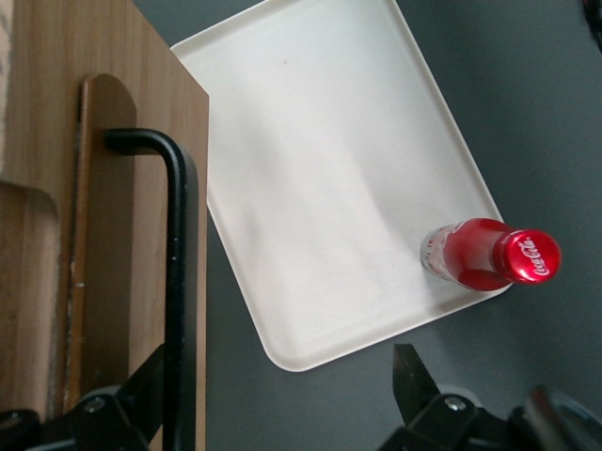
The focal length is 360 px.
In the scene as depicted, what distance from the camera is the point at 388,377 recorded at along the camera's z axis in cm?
37.0

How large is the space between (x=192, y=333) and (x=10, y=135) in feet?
0.260

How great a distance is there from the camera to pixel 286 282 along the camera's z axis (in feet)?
1.271

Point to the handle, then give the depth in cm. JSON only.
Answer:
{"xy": [174, 282], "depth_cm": 12.0}

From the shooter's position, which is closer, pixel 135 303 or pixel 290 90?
pixel 135 303

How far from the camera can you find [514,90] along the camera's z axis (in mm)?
371

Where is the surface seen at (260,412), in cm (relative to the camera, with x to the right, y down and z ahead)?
(-4.8, 19.9, 38.4)

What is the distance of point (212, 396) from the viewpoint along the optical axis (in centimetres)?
39.1

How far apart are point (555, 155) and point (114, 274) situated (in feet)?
1.330

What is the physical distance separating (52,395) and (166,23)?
1.429ft

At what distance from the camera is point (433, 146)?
376 millimetres

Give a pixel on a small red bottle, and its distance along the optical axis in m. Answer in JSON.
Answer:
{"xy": [489, 256], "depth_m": 0.214}

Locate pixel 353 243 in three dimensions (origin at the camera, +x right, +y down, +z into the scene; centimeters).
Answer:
(5.0, 1.9, 38.1)

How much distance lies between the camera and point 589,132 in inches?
14.17

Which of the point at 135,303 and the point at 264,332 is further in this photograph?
the point at 264,332

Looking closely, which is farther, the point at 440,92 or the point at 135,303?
the point at 440,92

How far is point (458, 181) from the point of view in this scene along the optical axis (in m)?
0.371

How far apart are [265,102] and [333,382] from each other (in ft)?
1.018

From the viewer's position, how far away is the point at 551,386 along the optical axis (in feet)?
1.152
